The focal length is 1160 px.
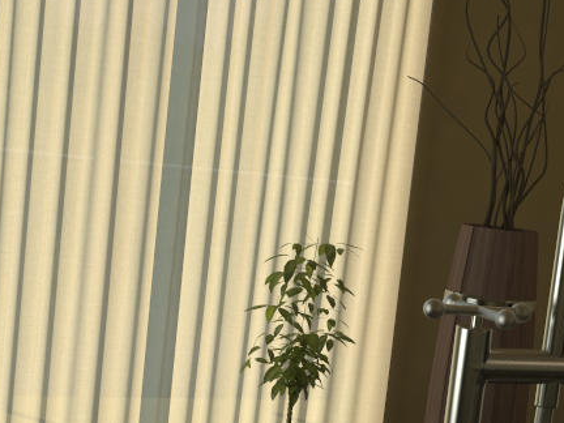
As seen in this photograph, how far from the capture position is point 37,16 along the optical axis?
2923 mm

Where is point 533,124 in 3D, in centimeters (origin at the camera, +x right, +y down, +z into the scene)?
(76, -26, 353)

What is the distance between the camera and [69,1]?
2951 millimetres

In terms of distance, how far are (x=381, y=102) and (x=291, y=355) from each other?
99 centimetres

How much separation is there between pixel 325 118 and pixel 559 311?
2258 millimetres

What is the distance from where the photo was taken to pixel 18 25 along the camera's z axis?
2889 millimetres

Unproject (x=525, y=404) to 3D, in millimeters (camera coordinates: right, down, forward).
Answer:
(570, 450, 2676)

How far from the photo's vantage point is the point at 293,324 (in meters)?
2.63

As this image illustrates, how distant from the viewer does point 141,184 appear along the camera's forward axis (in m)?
3.06

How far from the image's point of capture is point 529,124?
2773 millimetres

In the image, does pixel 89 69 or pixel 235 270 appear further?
pixel 235 270

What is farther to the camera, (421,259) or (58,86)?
(421,259)

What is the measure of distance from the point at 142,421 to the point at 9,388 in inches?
14.7

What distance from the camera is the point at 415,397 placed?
3466 mm

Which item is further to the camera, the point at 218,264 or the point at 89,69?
the point at 218,264

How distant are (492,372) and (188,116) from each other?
2.19m

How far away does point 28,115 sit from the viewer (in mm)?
2937

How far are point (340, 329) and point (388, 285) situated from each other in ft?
0.65

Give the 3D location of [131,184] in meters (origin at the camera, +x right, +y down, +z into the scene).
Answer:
(-0.39, -0.07, 3.03)

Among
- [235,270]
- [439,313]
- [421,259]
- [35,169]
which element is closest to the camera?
[439,313]

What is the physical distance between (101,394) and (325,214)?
799mm

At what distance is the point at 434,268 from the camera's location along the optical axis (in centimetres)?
345

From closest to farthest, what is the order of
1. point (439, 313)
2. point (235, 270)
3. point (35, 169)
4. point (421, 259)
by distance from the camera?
1. point (439, 313)
2. point (35, 169)
3. point (235, 270)
4. point (421, 259)
